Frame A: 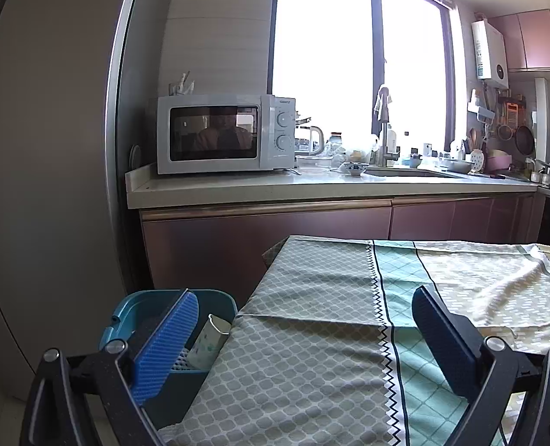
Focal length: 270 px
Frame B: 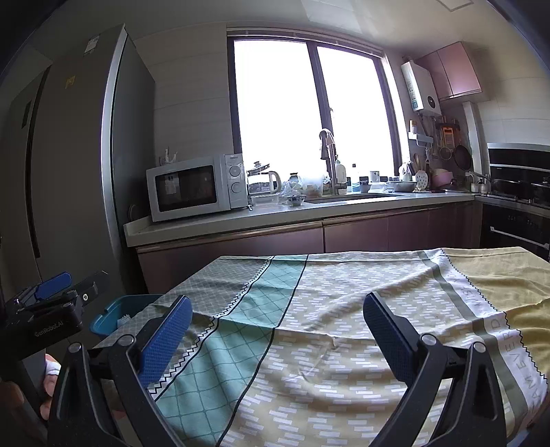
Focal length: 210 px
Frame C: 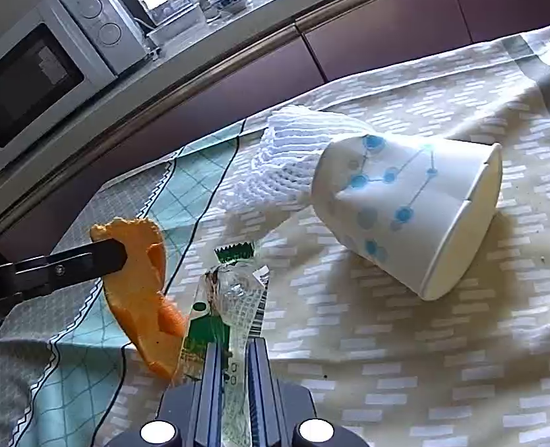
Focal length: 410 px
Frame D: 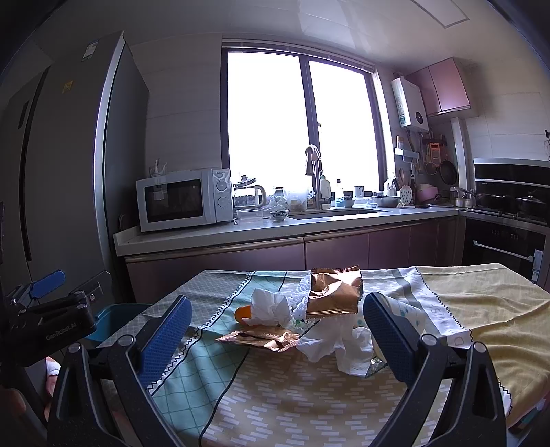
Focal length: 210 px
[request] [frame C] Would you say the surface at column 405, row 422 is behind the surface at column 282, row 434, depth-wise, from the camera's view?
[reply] yes
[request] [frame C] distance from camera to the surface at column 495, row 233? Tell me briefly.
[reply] It's 17.5 centimeters away.
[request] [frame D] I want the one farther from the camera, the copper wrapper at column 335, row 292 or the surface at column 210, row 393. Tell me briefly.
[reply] The copper wrapper at column 335, row 292 sits farther back.
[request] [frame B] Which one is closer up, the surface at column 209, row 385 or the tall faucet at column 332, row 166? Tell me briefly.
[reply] It's the surface at column 209, row 385.
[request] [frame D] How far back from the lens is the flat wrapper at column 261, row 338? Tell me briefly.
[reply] Looks like 25.6 centimeters.
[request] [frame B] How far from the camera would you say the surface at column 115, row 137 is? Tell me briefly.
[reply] It's roughly 56.0 centimeters from the lens.
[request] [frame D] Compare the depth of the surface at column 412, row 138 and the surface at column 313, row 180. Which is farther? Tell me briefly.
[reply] Probably the surface at column 412, row 138.
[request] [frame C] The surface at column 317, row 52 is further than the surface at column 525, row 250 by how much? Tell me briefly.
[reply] Close to 50.4 centimeters.
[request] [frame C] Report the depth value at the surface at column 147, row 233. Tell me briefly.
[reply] Its depth is about 20.5 centimeters.
